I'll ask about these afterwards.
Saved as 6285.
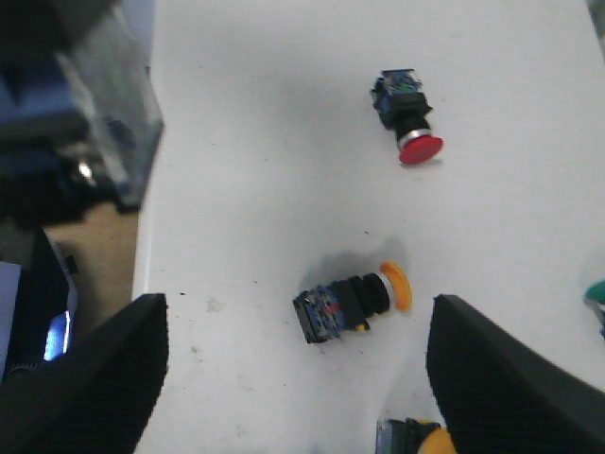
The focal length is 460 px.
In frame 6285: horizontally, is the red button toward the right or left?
right
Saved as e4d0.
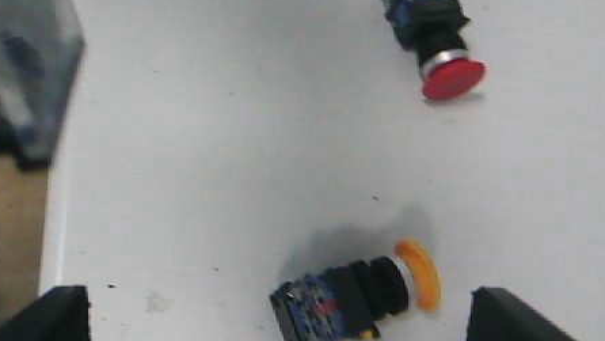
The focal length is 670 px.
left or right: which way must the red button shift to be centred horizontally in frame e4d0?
left
